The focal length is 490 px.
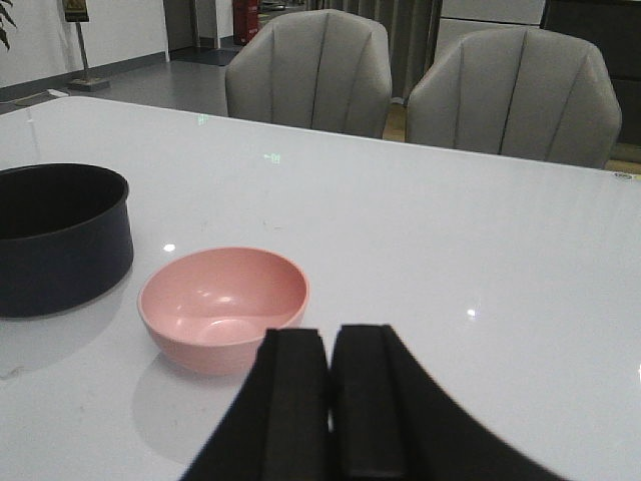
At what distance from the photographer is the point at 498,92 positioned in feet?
3.926

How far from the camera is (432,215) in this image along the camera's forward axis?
0.654 metres

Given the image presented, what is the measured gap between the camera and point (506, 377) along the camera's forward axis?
0.404 m

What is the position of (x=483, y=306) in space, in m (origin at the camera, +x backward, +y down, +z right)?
(-0.486, 0.076, 0.163)

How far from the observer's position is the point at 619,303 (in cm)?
49.8

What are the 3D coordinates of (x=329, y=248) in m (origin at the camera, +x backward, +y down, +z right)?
(-0.575, 0.023, 0.013)

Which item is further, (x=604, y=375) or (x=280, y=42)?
(x=280, y=42)

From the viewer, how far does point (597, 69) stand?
1080 mm

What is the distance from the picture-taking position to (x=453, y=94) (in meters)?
1.198

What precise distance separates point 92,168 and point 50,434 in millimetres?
303

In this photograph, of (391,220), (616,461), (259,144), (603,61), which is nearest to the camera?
(616,461)

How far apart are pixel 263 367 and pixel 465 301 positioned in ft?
1.407

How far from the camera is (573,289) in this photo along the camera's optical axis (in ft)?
1.693

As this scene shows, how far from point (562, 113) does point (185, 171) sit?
2.810ft

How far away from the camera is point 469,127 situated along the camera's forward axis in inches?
48.21

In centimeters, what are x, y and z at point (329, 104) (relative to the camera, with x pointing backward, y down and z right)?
(-136.5, -34.3, 3.2)

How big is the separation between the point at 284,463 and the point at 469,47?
1.270 metres

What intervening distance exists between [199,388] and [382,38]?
1121 millimetres

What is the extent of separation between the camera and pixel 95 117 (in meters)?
0.988

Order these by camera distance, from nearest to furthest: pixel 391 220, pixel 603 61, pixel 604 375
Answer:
pixel 604 375 < pixel 391 220 < pixel 603 61

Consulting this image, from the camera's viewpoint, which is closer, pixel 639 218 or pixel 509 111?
pixel 639 218

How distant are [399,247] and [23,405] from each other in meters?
0.393

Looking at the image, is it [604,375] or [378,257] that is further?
[378,257]
